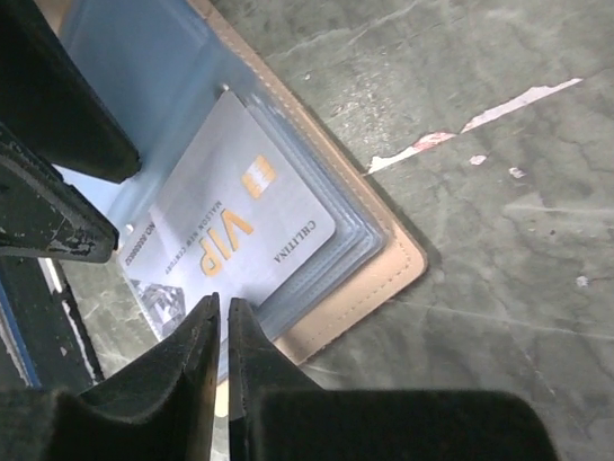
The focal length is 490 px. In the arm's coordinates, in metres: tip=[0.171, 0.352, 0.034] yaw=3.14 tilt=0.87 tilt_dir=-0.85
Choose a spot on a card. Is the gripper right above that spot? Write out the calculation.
Card: pixel (234, 225)
Where the gripper would land: (267, 286)
Gap right in the picture ≈ -0.005 m
Gap up in the picture ≈ 0.023 m
Picture right, in the arm's axes = (cos(yaw), sin(yaw)) = (cos(3.14), sin(3.14)) = (-1.000, 0.002)
Picture up, in the arm's axes = (-sin(yaw), cos(yaw)) = (-0.002, -1.000)
Move = gap right × picture right + gap up × picture up = -0.005 × (-1.000, 0.002) + 0.023 × (-0.002, -1.000) = (0.005, -0.023) m
Target = tip + move = (0.171, 0.352) + (0.005, -0.023) = (0.176, 0.329) m
Distance to move = √(0.005² + (-0.023)²) = 0.024 m
Lined up (within 0.02 m)? 0.024 ≥ 0.02, so no
